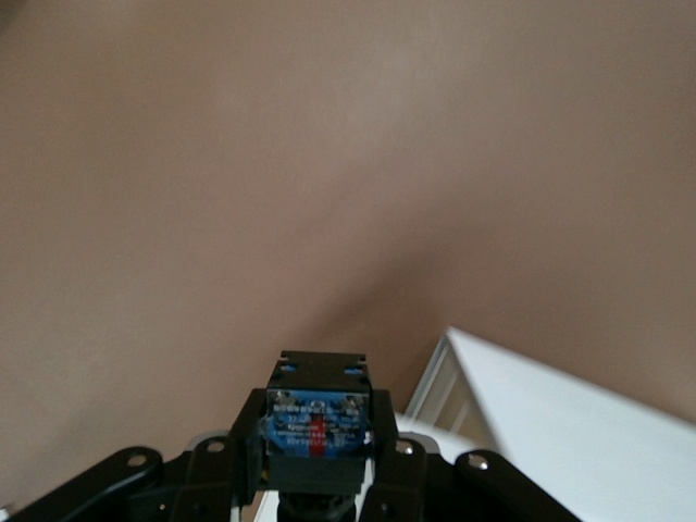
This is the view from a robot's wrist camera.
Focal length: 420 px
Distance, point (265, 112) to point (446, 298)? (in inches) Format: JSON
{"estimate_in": 11.4}
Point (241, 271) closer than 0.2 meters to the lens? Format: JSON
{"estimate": false}
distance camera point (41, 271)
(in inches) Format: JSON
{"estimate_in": 20.0}
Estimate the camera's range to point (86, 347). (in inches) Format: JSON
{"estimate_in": 20.8}
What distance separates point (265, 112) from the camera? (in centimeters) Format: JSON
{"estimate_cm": 45.3}
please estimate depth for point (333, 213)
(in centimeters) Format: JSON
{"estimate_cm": 47.3}
